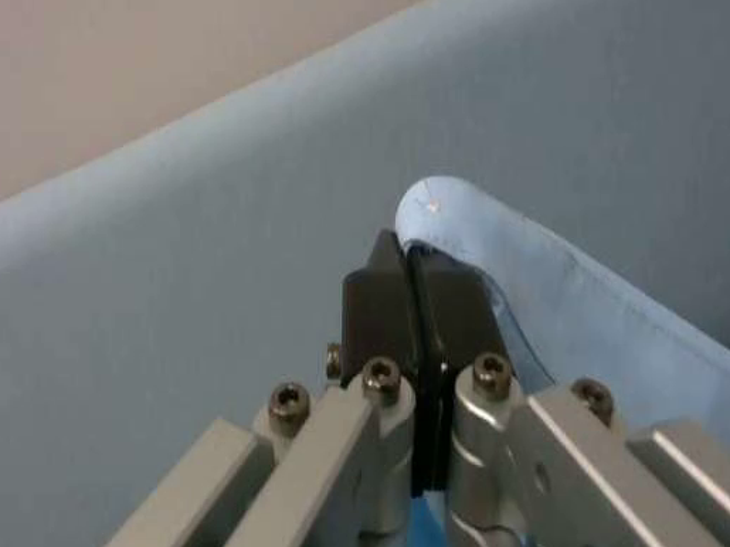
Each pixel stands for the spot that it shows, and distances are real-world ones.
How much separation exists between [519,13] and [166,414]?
0.507 metres

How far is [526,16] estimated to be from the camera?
1.461 feet

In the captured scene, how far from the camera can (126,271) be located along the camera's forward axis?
0.490 meters

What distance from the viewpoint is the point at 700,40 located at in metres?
0.453

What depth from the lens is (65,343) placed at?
1.666ft

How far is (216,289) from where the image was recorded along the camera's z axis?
19.75 inches

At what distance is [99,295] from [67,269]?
0.038 metres

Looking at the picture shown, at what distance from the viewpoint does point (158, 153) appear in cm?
45.9

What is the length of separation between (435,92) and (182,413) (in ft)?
1.300

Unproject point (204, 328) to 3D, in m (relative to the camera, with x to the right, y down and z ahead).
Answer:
(-0.180, 0.046, 0.512)

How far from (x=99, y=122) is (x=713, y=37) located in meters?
0.636

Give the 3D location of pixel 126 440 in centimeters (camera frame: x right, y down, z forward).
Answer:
(-28.7, 15.0, 54.6)

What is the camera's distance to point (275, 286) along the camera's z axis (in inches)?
19.84

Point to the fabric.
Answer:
(546, 289)

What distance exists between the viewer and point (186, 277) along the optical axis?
496 mm
